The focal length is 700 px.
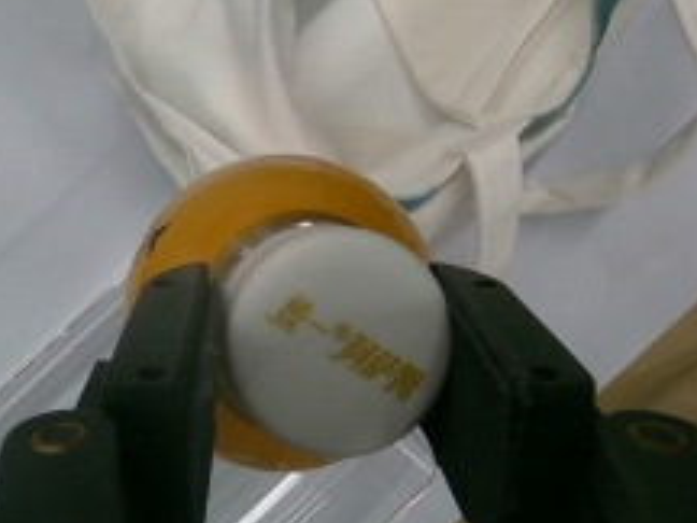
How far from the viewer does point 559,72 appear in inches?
12.27

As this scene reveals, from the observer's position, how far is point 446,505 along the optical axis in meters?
0.385

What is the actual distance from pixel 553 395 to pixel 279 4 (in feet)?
0.795

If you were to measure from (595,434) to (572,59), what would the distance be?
0.261 meters

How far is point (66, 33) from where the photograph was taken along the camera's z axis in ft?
1.130

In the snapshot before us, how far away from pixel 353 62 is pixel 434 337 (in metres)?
0.300

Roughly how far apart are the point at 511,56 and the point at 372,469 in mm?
217

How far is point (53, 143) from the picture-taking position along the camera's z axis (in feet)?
1.127

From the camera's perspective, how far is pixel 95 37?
0.347 m

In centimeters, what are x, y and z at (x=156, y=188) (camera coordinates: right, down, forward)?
(-10.0, -3.8, 35.5)

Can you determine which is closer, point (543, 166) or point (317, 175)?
point (317, 175)

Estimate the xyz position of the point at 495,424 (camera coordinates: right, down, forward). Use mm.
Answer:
(16, 18, 81)

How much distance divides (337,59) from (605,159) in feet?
0.509

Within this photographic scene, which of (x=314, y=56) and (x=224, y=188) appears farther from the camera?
(x=314, y=56)

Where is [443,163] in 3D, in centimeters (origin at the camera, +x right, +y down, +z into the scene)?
(3.7, -4.0, 29.3)

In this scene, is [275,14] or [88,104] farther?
[88,104]

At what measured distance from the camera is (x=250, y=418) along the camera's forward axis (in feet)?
0.304

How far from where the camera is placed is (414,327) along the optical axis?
0.095 metres

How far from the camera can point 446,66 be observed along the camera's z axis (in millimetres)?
371

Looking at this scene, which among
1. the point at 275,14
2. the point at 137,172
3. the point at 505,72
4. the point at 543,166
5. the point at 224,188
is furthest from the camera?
the point at 543,166

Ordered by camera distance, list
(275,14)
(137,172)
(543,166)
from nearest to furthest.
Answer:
(275,14) → (137,172) → (543,166)

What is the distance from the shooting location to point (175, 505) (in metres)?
0.073

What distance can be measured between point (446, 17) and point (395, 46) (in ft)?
0.100
